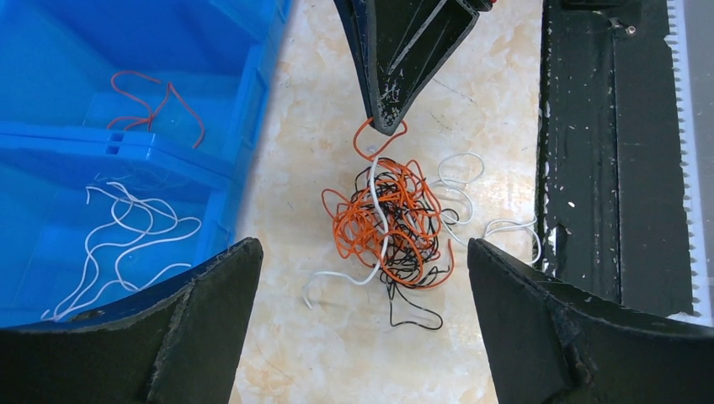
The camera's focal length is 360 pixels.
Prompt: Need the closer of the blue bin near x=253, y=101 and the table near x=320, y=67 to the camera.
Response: the blue bin

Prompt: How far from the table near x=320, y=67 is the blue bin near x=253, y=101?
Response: 3.8 in

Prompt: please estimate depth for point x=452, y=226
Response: 13.3 in

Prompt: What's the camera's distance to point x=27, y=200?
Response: 14.3 in

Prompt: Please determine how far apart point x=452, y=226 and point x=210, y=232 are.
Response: 8.4 in

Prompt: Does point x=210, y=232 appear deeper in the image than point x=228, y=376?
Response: yes

